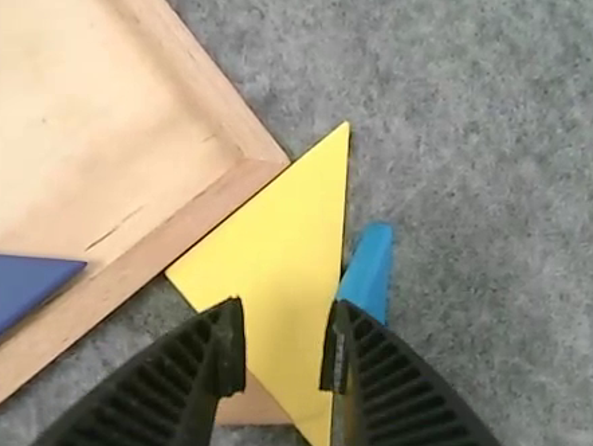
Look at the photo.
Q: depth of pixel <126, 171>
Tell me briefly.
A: The camera sees pixel <126, 171> at a depth of 166 mm.
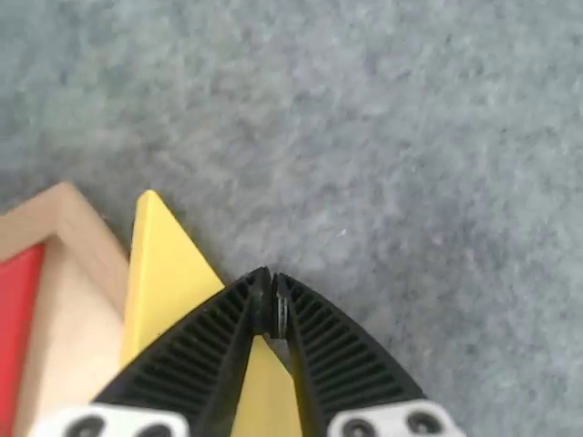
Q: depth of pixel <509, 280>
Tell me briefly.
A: The camera sees pixel <509, 280> at a depth of 148 mm.
